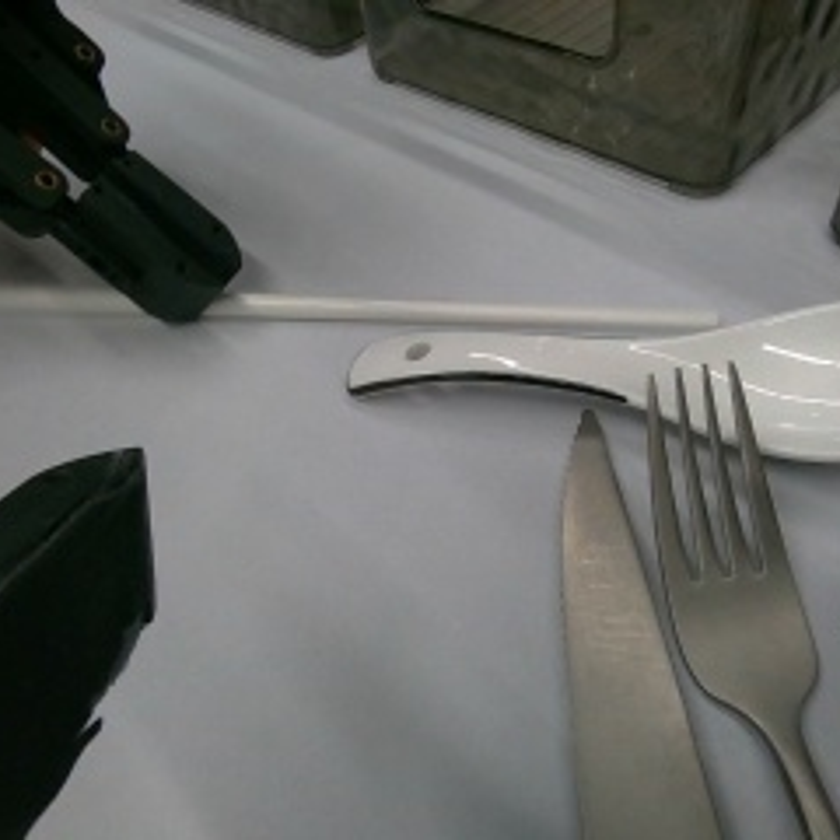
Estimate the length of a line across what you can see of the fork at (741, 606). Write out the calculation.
True size ≈ 2.3 cm
Edge pixels: (673, 626), (795, 592)
Size in pixels = √((795 - 673)² + (626 - 592)²) = 127 px
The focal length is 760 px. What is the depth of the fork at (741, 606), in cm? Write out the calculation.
Depth = focal length × true size / size in pixels = 760 × 2.3 / 127 = 13.8 cm
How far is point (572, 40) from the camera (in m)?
0.213
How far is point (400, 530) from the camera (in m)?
0.163
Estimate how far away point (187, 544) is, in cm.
16.9
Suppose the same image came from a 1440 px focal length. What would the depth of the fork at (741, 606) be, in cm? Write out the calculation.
Depth = focal length × true size / size in pixels = 1440 × 2.3 / 127 = 26.1 cm
